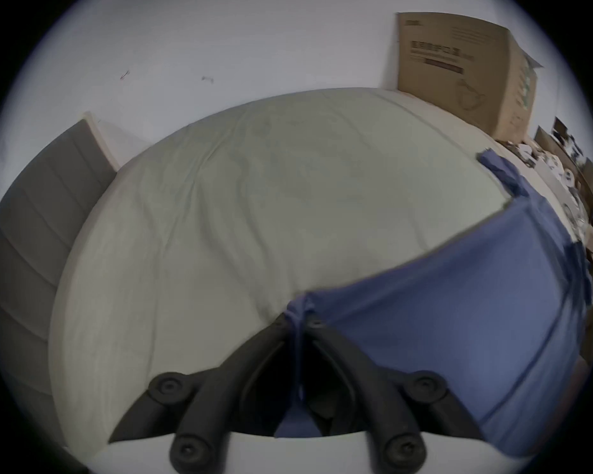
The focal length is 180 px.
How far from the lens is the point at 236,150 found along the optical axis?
0.283 m

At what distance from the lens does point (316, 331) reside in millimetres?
76

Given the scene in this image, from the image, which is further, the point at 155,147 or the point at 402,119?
the point at 155,147

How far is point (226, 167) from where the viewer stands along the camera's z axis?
0.250m

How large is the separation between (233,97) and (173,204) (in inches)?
25.86

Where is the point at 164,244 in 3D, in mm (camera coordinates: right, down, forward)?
(-153, 8, 175)

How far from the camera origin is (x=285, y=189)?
195 millimetres

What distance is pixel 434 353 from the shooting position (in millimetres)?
80

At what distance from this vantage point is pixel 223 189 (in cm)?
21.4

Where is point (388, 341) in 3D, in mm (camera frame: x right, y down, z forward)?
(59, 66, 93)

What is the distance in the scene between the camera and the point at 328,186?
18.9 centimetres

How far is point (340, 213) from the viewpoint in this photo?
0.164 meters

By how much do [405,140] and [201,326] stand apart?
1.239ft

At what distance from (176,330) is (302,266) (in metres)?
0.120

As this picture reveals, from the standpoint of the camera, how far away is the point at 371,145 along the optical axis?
0.785ft

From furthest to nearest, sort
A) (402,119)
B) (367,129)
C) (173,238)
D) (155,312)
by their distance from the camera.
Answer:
1. (402,119)
2. (367,129)
3. (173,238)
4. (155,312)

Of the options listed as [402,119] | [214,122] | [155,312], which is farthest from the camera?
[214,122]

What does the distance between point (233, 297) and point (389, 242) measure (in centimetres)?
13.3

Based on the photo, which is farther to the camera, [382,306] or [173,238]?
[173,238]

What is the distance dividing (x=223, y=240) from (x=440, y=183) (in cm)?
26.2

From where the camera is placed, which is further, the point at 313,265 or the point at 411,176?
the point at 411,176

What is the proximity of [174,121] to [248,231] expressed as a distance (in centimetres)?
80.3

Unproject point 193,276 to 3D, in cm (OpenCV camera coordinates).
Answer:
(-9.3, 3.5, 14.5)
